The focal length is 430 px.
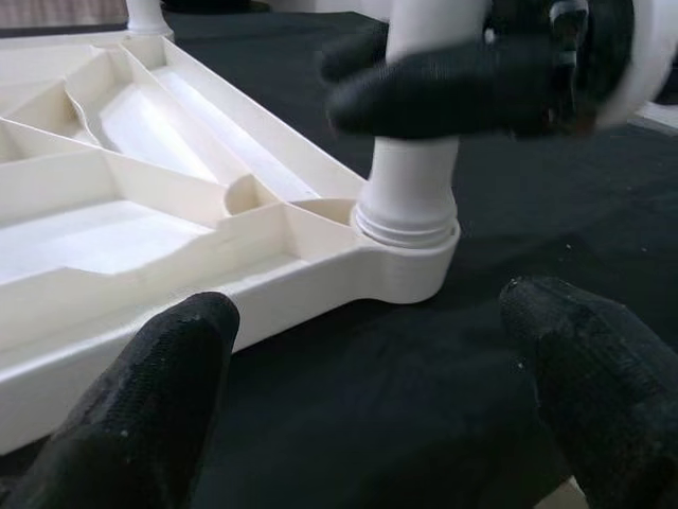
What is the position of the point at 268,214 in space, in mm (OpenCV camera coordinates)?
(-37, -21, 216)

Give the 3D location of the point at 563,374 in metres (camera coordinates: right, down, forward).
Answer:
(0.039, 0.021, 0.075)

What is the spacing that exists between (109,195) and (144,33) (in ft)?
1.094

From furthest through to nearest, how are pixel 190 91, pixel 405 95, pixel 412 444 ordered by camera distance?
pixel 190 91
pixel 412 444
pixel 405 95

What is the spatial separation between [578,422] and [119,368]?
75 millimetres

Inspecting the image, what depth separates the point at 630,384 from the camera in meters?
0.063

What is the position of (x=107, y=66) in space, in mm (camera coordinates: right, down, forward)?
(-239, -194, 434)

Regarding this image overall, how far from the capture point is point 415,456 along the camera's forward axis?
0.175 meters

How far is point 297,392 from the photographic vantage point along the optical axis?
19.2 cm

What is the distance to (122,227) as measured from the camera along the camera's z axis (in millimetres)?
261

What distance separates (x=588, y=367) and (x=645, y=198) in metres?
0.367

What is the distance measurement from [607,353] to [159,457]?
71 mm

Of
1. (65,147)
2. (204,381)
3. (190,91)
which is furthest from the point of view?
(190,91)

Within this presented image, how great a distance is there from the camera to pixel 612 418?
0.064 m

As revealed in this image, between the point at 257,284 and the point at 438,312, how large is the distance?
10.5 centimetres

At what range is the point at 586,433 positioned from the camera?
6.9 cm

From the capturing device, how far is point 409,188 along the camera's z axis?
0.192 meters

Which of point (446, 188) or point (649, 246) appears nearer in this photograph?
point (446, 188)

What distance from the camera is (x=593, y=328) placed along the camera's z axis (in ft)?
0.238

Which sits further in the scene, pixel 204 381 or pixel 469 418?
pixel 469 418

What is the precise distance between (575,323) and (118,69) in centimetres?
50.9

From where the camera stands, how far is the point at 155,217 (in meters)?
0.268
